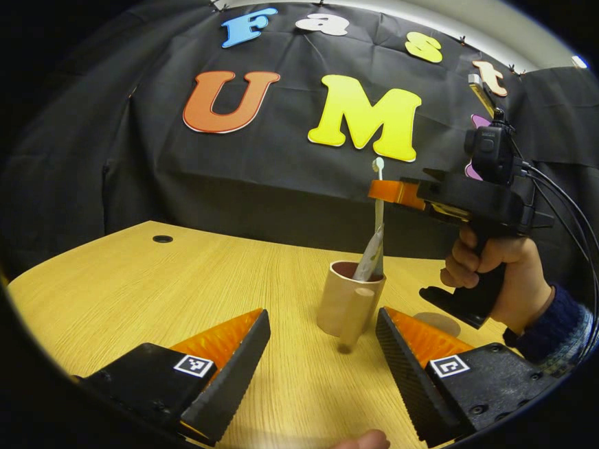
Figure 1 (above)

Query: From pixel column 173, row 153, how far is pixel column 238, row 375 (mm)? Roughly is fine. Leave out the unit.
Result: 605
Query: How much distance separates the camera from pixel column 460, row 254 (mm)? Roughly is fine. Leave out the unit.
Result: 143
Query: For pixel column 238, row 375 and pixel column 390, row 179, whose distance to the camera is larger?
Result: pixel column 390, row 179
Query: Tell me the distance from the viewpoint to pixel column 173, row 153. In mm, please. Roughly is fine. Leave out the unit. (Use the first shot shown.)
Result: 500
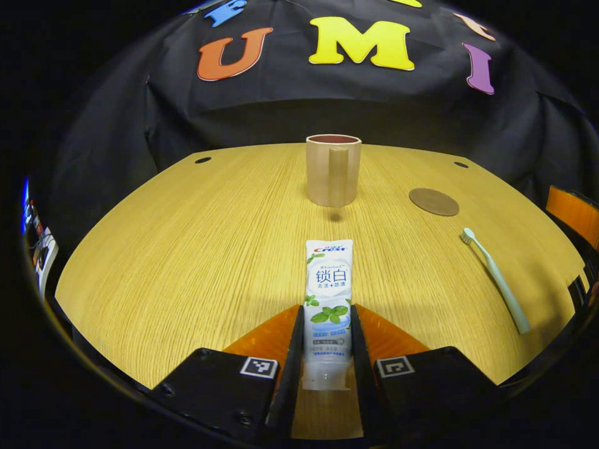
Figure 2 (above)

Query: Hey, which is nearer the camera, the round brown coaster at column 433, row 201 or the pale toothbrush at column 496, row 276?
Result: pale toothbrush
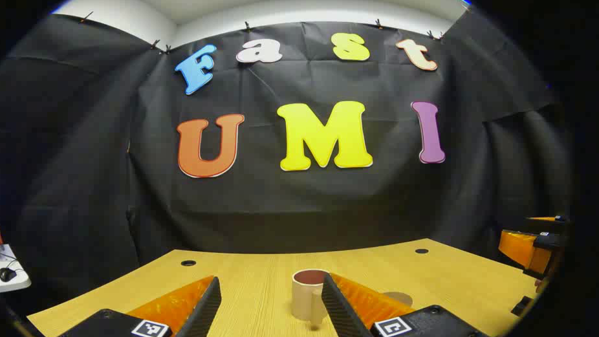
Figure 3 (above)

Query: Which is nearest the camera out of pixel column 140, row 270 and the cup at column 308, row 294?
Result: cup at column 308, row 294
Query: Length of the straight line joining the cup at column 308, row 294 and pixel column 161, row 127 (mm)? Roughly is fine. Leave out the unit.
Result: 784
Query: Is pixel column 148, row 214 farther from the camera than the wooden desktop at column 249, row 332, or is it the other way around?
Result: pixel column 148, row 214
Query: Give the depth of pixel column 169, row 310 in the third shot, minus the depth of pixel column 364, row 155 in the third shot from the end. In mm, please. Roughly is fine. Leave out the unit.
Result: -485
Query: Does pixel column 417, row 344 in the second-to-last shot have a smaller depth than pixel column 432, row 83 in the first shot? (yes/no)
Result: Yes.
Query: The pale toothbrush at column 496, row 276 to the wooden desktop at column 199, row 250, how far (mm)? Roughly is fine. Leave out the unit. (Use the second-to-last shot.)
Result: 311
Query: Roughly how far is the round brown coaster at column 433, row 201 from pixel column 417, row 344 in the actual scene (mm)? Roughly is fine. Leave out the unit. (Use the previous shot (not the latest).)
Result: 253
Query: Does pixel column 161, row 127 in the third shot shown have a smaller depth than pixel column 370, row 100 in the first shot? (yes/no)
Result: No.
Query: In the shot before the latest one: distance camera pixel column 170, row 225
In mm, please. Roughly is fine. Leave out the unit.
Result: 239
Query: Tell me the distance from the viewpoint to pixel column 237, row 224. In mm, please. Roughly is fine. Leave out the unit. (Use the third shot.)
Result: 638
